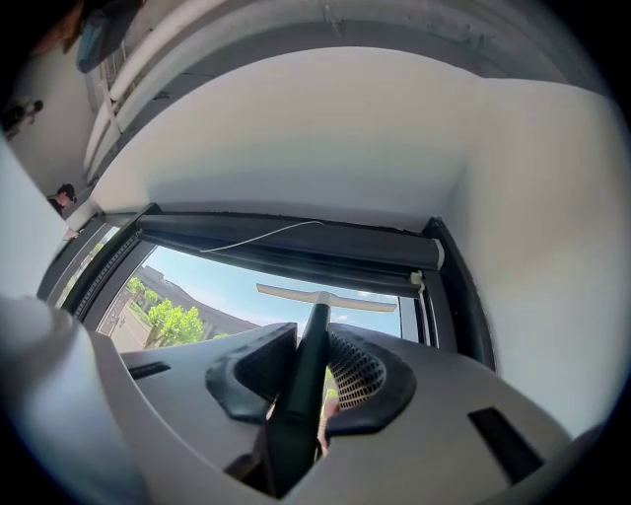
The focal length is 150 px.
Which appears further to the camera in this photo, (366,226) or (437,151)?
(366,226)

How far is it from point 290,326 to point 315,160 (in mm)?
252

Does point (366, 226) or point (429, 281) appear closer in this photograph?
point (429, 281)

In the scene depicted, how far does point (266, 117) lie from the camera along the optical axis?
19.3 cm

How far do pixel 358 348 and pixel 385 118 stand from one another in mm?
273

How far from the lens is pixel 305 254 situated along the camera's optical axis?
230 mm

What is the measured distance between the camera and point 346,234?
0.226 meters

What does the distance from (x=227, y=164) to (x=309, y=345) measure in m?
0.356

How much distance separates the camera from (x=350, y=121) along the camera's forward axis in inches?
7.02

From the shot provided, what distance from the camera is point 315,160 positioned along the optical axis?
23.6cm

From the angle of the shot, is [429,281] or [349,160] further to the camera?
[349,160]

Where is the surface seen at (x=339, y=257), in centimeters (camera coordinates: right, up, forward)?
(4.0, -1.2, 22.2)

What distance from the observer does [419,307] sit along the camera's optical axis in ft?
0.607

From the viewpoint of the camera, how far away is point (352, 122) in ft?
0.586

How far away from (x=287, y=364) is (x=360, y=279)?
0.497 feet

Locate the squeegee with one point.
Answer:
(301, 396)

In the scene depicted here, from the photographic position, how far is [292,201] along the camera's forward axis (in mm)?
309

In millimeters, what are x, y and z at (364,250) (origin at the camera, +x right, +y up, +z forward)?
(76, 0, 215)
